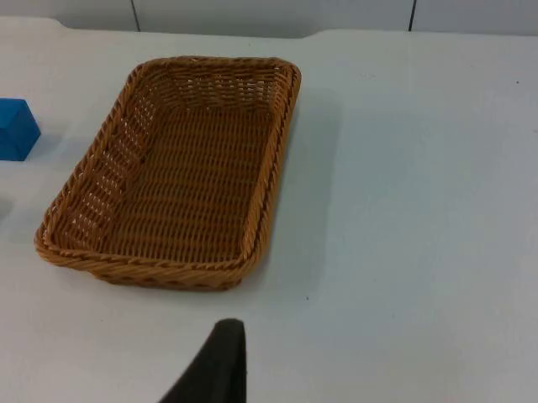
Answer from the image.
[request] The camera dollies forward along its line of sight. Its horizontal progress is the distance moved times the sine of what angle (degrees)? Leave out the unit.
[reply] 42
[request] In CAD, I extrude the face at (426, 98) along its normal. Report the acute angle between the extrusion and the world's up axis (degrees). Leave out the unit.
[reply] 0
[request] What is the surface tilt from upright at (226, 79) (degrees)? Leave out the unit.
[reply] 16
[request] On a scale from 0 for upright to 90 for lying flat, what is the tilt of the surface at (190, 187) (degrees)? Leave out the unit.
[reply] 89
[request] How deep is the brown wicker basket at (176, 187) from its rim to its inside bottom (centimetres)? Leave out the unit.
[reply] 5.2
